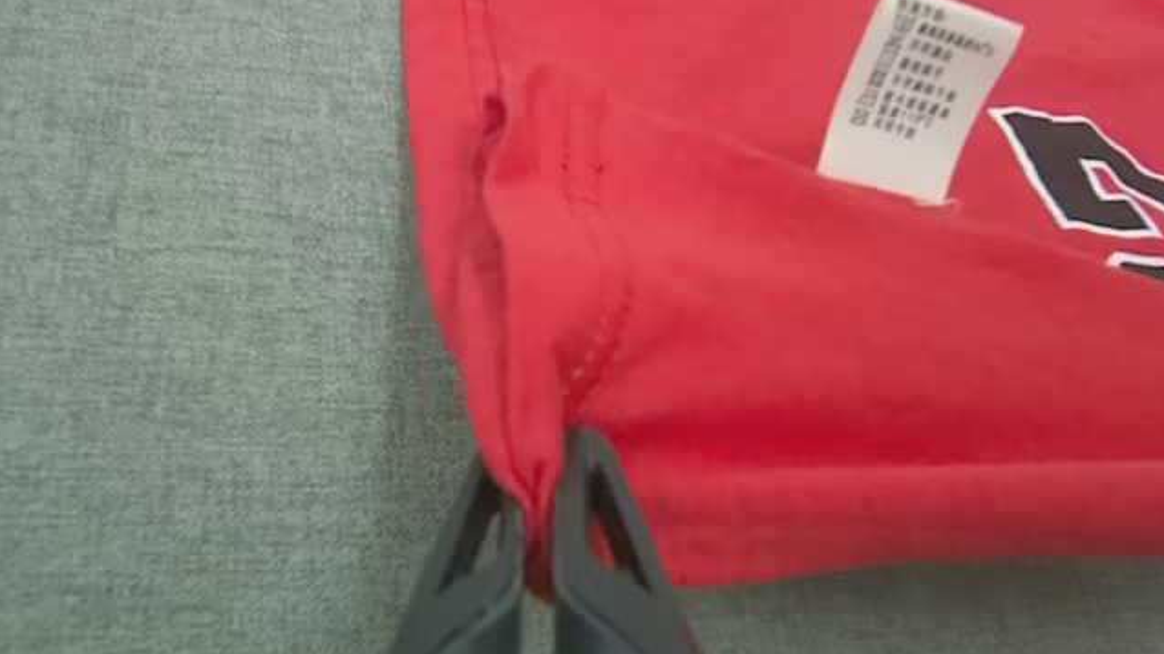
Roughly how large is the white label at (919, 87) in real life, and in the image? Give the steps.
Physical size ≈ 3.3 cm
Opposite edges: (878, 186), (955, 3)
Apparent size = √((955 - 878)² + (186 - 3)²) = 199 px
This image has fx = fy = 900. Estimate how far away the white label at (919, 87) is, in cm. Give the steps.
Distance = focal length × physical size / apparent size = 900 × 3.3 / 199 = 14.9 cm
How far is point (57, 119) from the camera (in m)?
0.144
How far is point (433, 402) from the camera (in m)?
0.135
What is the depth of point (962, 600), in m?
0.143
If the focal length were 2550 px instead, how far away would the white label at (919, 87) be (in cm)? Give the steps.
Distance = focal length × physical size / apparent size = 2550 × 3.3 / 199 = 42.3 cm
